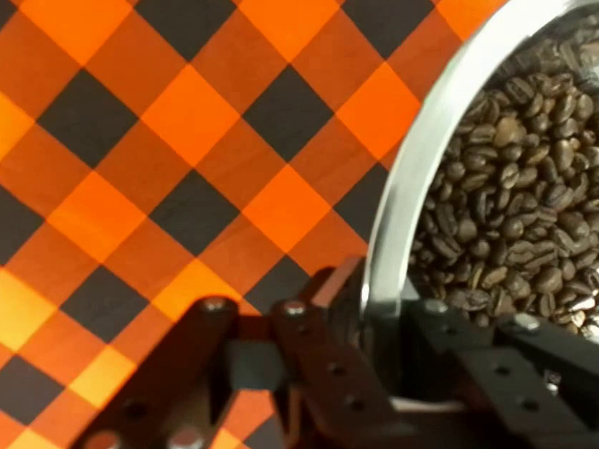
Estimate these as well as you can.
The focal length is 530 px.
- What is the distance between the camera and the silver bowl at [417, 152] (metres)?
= 0.13
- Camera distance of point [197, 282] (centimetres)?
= 33
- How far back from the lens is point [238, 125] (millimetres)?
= 300
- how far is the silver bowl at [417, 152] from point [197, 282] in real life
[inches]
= 9
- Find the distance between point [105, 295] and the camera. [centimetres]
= 32
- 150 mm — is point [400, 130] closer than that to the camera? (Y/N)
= N
